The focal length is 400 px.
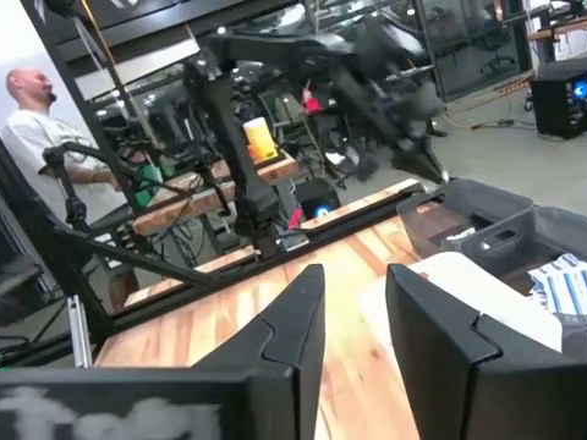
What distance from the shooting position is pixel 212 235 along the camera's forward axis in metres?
2.756

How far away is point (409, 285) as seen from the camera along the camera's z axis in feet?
0.298

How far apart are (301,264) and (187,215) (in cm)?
120.0

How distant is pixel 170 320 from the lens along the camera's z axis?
0.780m

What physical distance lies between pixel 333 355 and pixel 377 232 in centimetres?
34.1

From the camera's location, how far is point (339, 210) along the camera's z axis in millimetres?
939

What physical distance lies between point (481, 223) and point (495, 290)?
29.9 cm

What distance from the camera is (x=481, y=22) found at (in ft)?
14.637

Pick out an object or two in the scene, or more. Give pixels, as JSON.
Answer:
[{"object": "person", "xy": [36, 116]}]

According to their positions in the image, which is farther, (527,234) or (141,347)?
(141,347)

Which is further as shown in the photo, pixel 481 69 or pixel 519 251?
pixel 481 69

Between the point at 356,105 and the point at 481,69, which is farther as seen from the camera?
the point at 481,69

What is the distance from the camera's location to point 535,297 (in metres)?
0.430

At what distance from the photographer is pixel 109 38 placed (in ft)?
12.169

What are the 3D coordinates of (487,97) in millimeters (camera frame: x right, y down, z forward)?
(2394, -1519, 4731)

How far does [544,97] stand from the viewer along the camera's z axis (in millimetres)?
3101

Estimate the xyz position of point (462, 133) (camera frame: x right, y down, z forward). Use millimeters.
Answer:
(1803, -918, 4107)

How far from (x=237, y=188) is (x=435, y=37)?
460.7cm
